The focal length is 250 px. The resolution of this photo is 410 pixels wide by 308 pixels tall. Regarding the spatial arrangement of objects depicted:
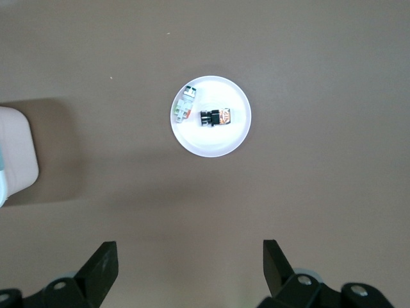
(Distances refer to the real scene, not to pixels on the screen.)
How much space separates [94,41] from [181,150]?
1.054 feet

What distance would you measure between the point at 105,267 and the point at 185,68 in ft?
1.668

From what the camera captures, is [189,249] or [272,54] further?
[189,249]

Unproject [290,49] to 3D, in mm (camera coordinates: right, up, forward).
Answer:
(189, 237, 553)

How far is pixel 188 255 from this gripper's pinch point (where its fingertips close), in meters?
0.515

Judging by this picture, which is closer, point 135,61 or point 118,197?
point 135,61

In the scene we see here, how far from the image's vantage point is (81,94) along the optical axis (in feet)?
1.923

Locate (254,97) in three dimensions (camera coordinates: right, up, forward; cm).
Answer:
(11.1, 13.2, 57.3)

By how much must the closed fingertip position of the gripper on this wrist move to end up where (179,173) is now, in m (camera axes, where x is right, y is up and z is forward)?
(-0.056, 0.015, 0.442)

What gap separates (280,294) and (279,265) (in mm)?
22

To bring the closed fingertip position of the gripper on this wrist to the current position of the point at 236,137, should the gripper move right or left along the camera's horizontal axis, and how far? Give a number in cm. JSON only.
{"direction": "right", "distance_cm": 8.2}

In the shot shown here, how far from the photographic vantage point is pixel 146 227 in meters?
0.630

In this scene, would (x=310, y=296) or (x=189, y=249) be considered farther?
(x=189, y=249)

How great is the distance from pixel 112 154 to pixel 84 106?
0.131 metres

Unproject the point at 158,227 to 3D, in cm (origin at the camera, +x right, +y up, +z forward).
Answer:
(-12.2, -18.5, 62.9)

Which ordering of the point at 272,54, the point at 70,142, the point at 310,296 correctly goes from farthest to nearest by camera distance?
the point at 70,142
the point at 272,54
the point at 310,296

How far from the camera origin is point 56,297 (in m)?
0.096

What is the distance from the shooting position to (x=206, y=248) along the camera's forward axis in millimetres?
632

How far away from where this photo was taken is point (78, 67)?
0.577 m

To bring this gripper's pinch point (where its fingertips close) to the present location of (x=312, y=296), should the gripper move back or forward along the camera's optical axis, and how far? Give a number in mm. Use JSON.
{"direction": "back", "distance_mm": 69}

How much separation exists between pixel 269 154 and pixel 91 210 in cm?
46.7

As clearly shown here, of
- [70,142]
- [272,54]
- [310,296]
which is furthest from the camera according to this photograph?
[70,142]

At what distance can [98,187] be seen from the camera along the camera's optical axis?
0.620 metres

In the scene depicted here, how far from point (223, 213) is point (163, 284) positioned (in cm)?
25.3

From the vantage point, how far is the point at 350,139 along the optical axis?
57.7 cm

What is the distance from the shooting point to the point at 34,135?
0.605 m

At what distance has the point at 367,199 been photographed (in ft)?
1.956
